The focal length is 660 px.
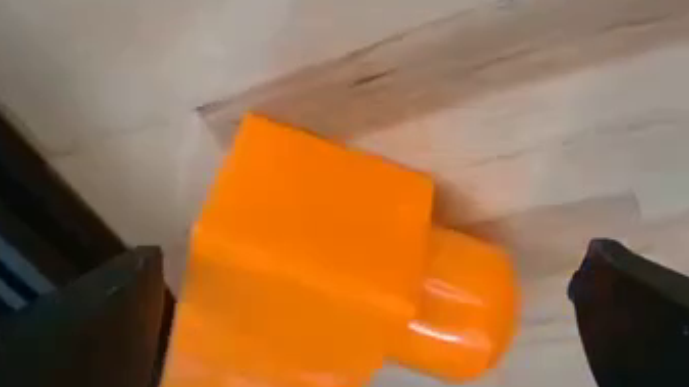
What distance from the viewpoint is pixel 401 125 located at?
12.0 cm

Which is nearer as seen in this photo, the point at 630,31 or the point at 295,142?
the point at 630,31

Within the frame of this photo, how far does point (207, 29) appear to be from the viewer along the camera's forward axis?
0.113 metres

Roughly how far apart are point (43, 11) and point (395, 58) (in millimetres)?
65

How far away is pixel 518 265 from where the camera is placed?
0.140 metres

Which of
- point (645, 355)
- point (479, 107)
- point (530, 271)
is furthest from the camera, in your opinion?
point (530, 271)

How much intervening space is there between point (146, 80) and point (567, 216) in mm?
84

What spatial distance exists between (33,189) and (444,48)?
0.096m

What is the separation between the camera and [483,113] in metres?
0.115

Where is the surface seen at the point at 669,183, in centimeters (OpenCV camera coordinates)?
(5.6, -0.2, 11.8)

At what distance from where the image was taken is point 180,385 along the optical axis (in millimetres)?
130

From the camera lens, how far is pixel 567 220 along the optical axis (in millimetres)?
128

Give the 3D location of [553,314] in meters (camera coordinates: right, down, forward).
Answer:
(0.045, 0.026, 0.149)

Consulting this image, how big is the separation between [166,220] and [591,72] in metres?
0.097

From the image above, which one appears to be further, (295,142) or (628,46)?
(295,142)

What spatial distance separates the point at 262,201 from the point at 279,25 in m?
0.030

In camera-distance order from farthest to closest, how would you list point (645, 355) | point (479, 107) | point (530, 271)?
point (530, 271), point (479, 107), point (645, 355)

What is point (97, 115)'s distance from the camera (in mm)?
133

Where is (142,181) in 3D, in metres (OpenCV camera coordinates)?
(-0.045, -0.003, 0.145)

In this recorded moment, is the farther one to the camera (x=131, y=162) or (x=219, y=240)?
(x=131, y=162)

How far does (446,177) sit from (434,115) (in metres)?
0.015

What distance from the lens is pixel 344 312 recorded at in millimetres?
106

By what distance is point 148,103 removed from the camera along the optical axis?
0.128m
